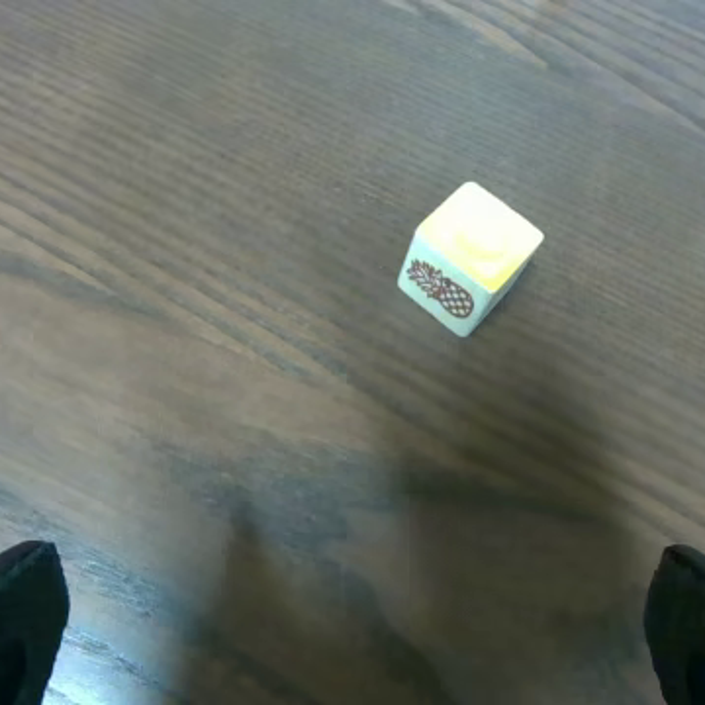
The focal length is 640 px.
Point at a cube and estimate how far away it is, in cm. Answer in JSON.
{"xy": [474, 243], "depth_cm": 18.4}
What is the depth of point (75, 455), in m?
0.174
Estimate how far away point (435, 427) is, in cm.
19.1
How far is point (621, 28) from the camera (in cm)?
28.8
